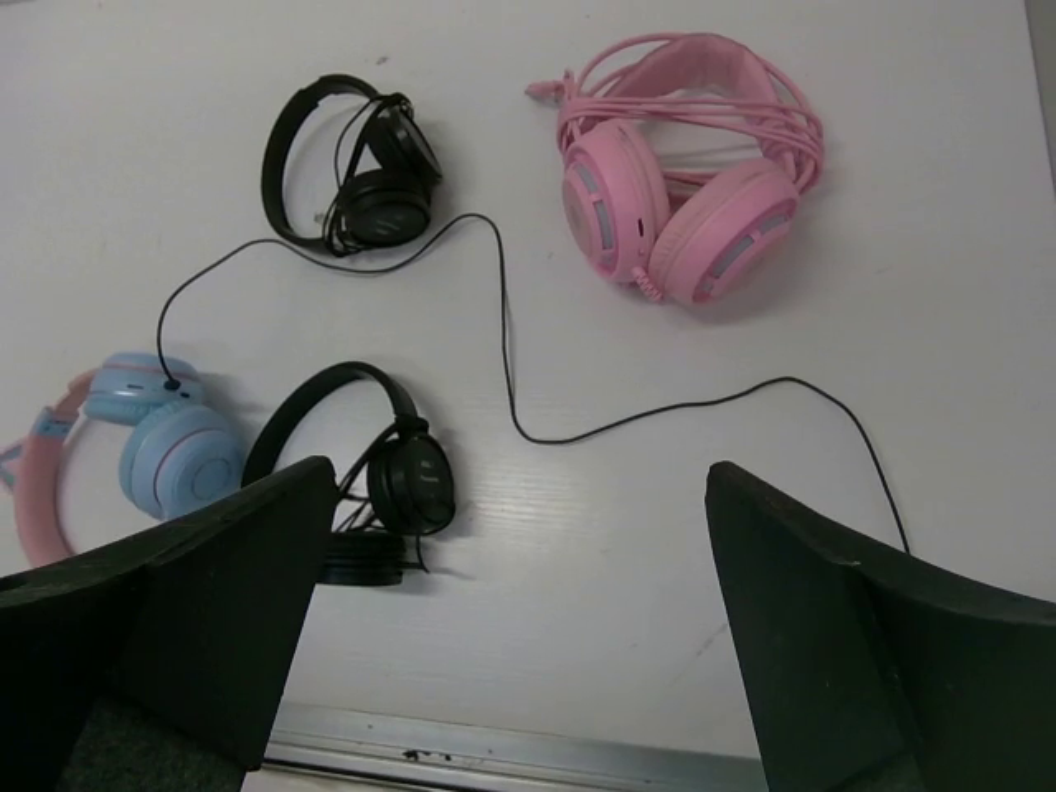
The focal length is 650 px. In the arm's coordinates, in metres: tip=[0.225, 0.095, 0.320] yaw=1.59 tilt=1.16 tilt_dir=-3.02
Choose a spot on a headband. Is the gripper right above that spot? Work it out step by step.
Headband: at (273, 438)
Spot straight below the gripper: (647, 540)
Gap right in the picture ≈ -0.284 m
Gap up in the picture ≈ 0.079 m
Picture right, in the arm's axes = (cos(yaw), sin(yaw)) = (cos(1.59), sin(1.59)) = (-0.019, 1.000)
Picture up, in the arm's axes = (-sin(yaw), cos(yaw)) = (-1.000, -0.019)
Move = gap right × picture right + gap up × picture up = -0.284 × (-0.019, 1.000) + 0.079 × (-1.000, -0.019) = (-0.074, -0.286) m
Goal = tip + move = (0.225, 0.095) + (-0.074, -0.286) = (0.151, -0.191) m
Distance to move = √((-0.074)² + (-0.286)²) = 0.295 m
Lined up (within 0.02 m)? 0.295 ≥ 0.02, so no
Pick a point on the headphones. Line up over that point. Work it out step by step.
Headphones: at (683, 254)
Spot straight below the gripper: (647, 540)
Gap right in the picture ≈ 0.037 m
Gap up in the picture ≈ 0.165 m
Picture right, in the arm's axes = (cos(yaw), sin(yaw)) = (cos(1.59), sin(1.59)) = (-0.019, 1.000)
Picture up, in the arm's axes = (-sin(yaw), cos(yaw)) = (-1.000, -0.019)
Move = gap right × picture right + gap up × picture up = 0.037 × (-0.019, 1.000) + 0.165 × (-1.000, -0.019) = (-0.166, 0.034) m
Goal = tip + move = (0.225, 0.095) + (-0.166, 0.034) = (0.059, 0.129) m
Distance to move = √((-0.166)² + 0.034²) = 0.169 m
Lined up already (within 0.02 m)? 0.169 ≥ 0.02, so no
